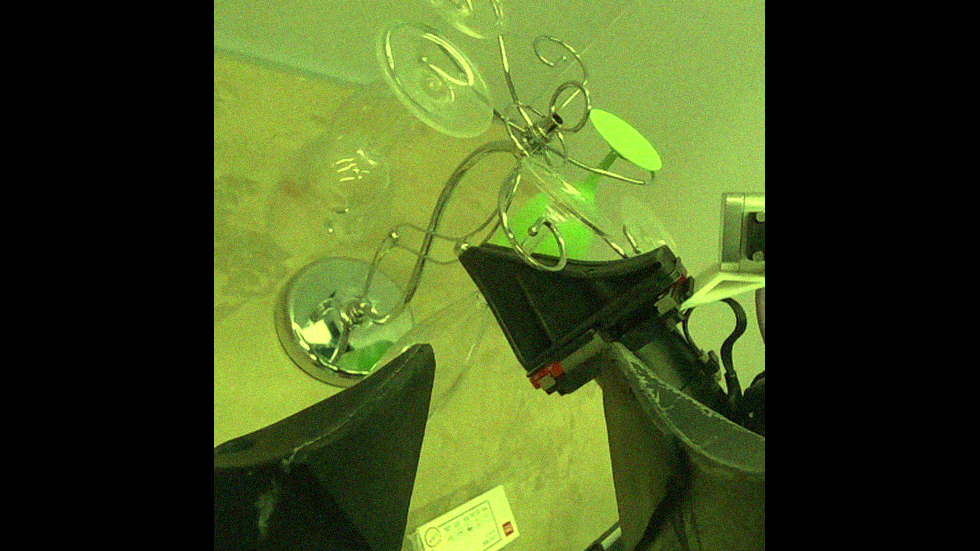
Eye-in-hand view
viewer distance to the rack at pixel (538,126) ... 332 mm
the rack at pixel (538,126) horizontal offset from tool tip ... 6 mm to the right
